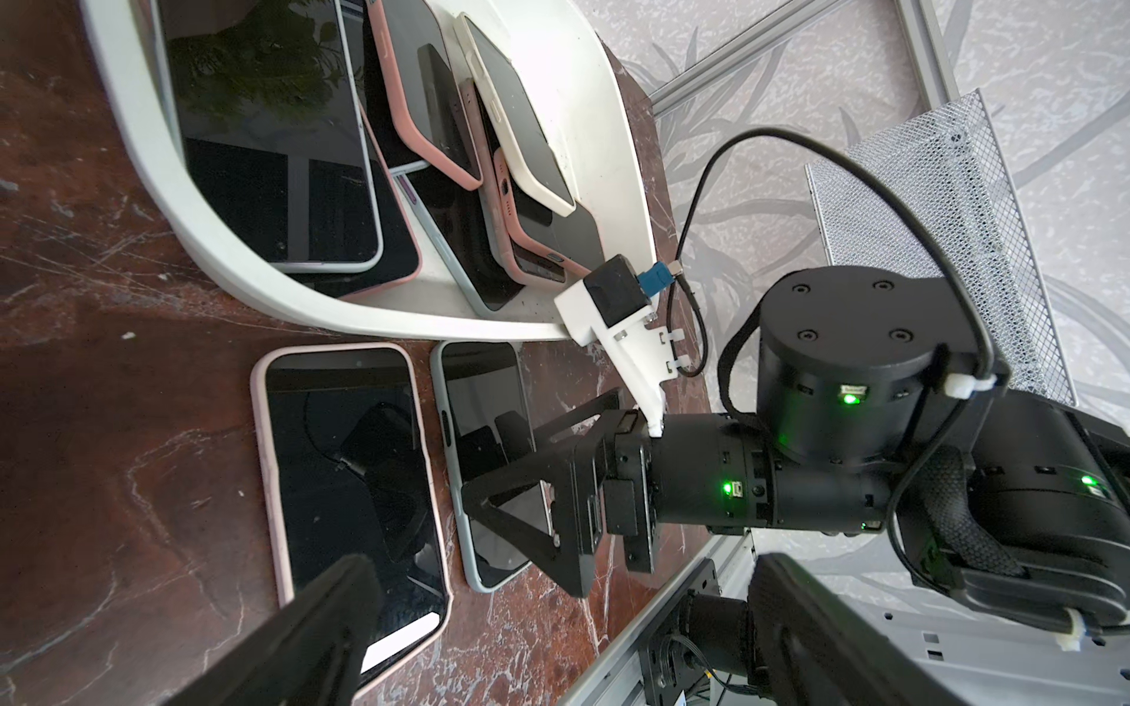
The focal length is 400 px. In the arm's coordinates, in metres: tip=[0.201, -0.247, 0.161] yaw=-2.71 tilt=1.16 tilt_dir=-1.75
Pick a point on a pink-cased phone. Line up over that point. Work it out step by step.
Pink-cased phone: pixel (261, 408)
Spot straight below the gripper: (314, 551)
Offset right in the image ≈ -0.033 m
Offset up in the image ≈ 0.054 m
Image right, in the arm's axes = (cos(yaw), sin(yaw)) = (cos(-2.71), sin(-2.71)) = (-0.908, -0.418)
Image up, in the arm's axes = (-sin(yaw), cos(yaw)) = (0.418, -0.908)
Move = offset right × image right + offset up × image up = -0.033 × (-0.908, -0.418) + 0.054 × (0.418, -0.908) = (0.053, -0.035) m
New position = tip + move = (0.201, -0.247) + (0.053, -0.035) = (0.254, -0.282) m
Length of the move = √(0.053² + (-0.035)²) = 0.064 m
Lined up before the move (within 0.02 m)? 0.064 ≥ 0.02, so no
